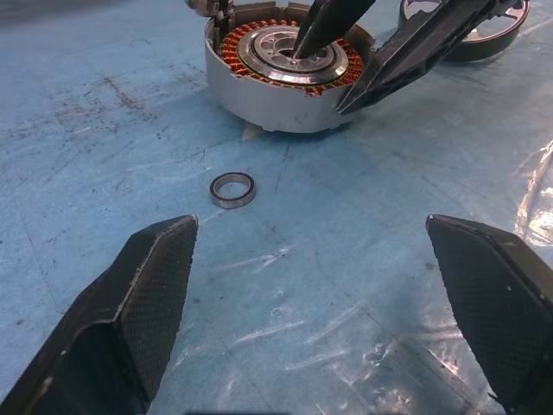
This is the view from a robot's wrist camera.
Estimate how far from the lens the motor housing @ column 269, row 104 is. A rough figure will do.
Approximately 16 centimeters
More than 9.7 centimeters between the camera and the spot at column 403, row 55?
Yes
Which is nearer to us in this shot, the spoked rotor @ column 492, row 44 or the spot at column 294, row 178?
The spot at column 294, row 178
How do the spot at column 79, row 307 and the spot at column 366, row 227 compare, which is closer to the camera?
The spot at column 79, row 307
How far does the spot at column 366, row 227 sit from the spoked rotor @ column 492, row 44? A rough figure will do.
Approximately 18 centimeters
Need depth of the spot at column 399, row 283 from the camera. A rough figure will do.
Approximately 12 centimeters
